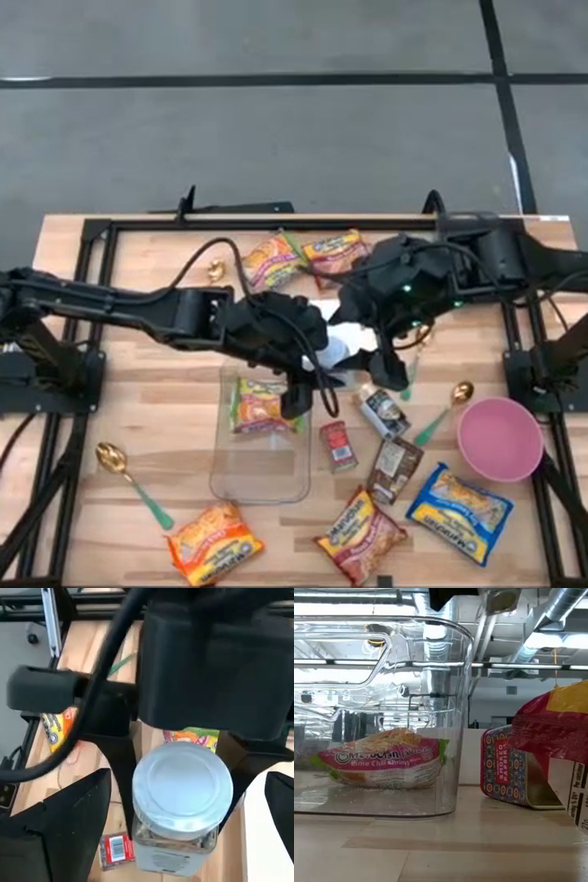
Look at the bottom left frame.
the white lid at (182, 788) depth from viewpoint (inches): 4
